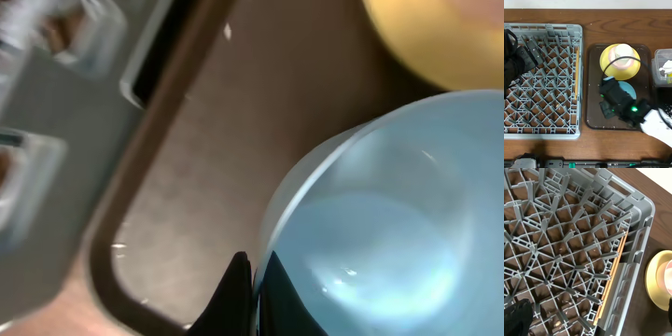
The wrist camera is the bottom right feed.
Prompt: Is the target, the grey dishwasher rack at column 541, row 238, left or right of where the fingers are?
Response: left

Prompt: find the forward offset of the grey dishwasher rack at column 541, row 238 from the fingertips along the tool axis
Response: 25.9 centimetres

